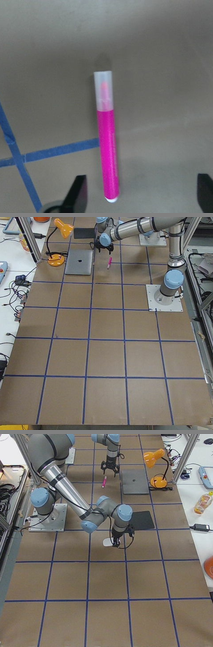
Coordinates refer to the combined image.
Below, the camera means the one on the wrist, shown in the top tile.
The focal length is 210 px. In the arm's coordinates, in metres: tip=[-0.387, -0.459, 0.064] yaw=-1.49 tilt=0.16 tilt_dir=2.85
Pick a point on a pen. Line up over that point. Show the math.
Pen: at (106, 147)
Where the gripper would land: (139, 143)
Error right in the picture ~ -0.036 m
Error up in the picture ~ -0.001 m
Picture right, in the arm's axes = (cos(yaw), sin(yaw)) = (cos(-1.49), sin(-1.49)) = (0.081, -0.997)
Picture up, in the arm's axes = (-sin(yaw), cos(yaw)) = (0.997, 0.081)
Move = error right * picture right + error up * picture up = -0.036 * (0.081, -0.997) + (-0.001) * (0.997, 0.081) = (-0.004, 0.036) m
Goal = tip + move = (-0.387, -0.459) + (-0.004, 0.036) = (-0.391, -0.423) m
Distance to move = sqrt((-0.004)**2 + 0.036**2) = 0.036 m
Already lined up (within 0.02 m)? 0.036 >= 0.02, so no
